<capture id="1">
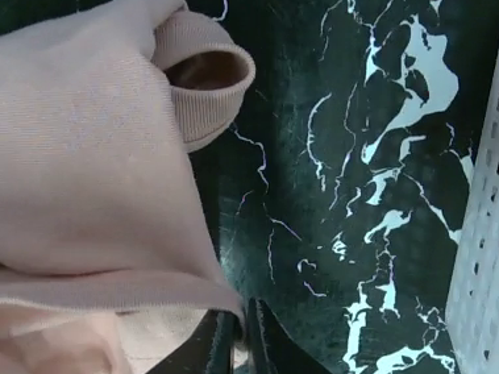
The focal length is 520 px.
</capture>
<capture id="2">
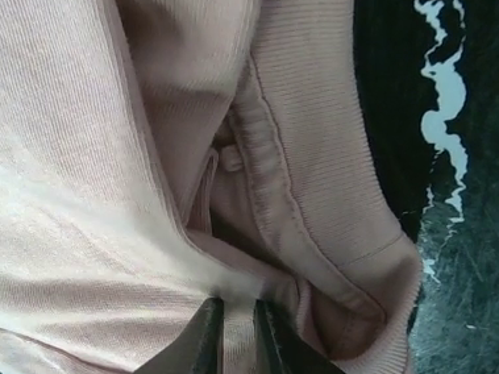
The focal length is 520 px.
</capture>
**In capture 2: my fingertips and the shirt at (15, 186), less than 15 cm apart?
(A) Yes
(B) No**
(A) Yes

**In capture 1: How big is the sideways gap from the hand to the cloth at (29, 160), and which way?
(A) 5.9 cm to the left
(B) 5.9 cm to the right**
(A) 5.9 cm to the left

